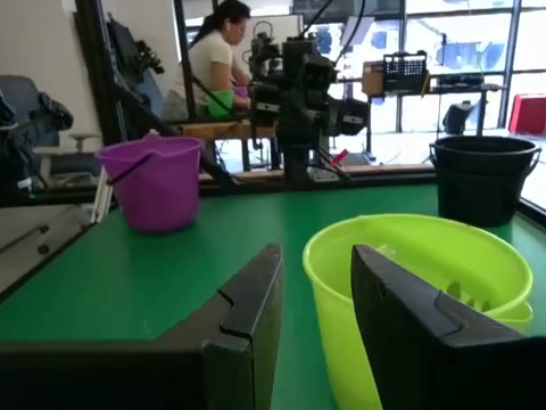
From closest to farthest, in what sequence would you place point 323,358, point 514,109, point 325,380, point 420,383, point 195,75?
point 420,383 < point 325,380 < point 323,358 < point 195,75 < point 514,109

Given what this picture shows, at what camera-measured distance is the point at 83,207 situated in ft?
2.70

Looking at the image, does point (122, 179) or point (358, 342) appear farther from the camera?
point (122, 179)

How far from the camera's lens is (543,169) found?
3418 millimetres

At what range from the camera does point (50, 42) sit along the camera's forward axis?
3355 mm

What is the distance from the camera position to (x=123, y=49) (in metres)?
2.04

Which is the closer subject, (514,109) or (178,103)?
(178,103)

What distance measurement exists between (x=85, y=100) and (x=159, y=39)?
996 mm

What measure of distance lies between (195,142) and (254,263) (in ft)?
1.96

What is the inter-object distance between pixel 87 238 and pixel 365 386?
0.53 meters

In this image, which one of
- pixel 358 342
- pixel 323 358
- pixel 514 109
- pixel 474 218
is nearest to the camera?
pixel 358 342

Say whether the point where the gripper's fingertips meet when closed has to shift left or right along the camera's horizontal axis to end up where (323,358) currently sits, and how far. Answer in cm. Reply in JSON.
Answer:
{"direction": "right", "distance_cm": 2.9}

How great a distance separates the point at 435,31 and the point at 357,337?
15.463ft

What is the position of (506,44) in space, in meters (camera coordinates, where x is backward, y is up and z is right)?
(-3.932, 1.773, 2.594)

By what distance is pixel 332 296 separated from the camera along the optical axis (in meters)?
0.21

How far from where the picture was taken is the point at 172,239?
0.58 metres

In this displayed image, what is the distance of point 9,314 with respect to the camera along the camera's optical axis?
1.366 ft

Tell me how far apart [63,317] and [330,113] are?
1.454 feet

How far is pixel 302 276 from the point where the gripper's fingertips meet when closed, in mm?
344

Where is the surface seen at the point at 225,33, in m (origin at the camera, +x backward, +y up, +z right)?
(-2.284, 1.057, -0.288)

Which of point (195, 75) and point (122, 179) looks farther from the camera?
point (195, 75)

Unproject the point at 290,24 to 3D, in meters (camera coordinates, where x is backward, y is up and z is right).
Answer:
(-2.988, 1.468, 0.147)

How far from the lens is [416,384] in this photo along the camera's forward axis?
0.211 feet

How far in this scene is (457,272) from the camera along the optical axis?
295mm

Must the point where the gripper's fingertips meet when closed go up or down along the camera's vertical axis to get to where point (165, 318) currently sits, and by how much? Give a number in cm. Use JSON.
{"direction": "down", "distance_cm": 10.0}

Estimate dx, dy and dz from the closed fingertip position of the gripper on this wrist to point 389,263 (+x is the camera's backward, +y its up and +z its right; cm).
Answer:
(1.9, 0.4, 1.3)

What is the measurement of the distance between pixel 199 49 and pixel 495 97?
11.690 feet
